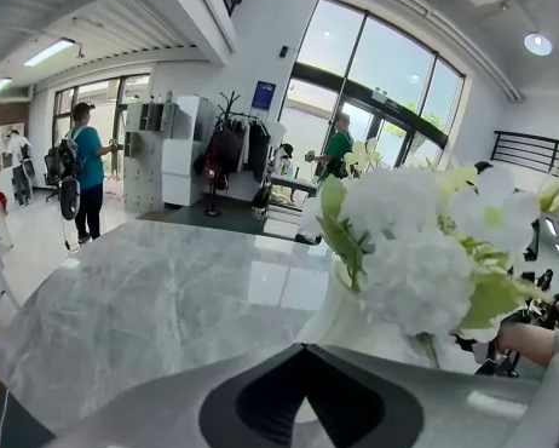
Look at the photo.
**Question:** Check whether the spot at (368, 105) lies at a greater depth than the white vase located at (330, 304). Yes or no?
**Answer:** yes

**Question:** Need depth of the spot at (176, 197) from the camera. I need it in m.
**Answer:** roughly 2.813 m

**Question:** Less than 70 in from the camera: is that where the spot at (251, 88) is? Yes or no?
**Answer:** no

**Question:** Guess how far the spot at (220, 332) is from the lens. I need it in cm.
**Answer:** roughly 29.3 cm

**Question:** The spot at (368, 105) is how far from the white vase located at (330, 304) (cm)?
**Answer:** roughly 394.3 cm

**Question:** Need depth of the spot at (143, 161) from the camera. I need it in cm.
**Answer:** roughly 266.1 cm

